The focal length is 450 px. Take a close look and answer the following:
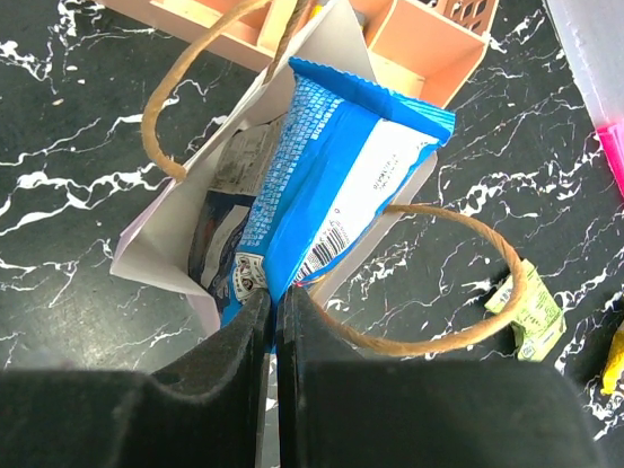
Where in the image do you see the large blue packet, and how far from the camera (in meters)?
[337, 193], 0.142 meters

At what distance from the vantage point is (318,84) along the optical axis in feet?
0.53

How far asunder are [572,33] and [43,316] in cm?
58.3

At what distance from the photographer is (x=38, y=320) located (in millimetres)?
336

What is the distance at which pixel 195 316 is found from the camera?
372 millimetres

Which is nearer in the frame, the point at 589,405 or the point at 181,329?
the point at 589,405

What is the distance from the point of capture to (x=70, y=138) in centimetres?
34.1

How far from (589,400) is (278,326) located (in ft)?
0.31

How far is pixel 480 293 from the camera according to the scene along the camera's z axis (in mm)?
456

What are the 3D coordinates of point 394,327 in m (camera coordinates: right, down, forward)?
(0.079, 0.090, 0.428)

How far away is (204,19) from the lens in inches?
14.10

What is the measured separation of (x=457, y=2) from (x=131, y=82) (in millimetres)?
301

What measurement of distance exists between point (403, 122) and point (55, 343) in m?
0.32

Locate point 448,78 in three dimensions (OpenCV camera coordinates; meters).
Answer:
(0.118, -0.134, 0.387)

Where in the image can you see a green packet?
[527, 309]

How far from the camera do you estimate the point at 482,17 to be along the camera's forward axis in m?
0.36

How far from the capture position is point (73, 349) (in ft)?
1.13

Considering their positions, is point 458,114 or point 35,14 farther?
point 458,114

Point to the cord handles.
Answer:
[454,341]
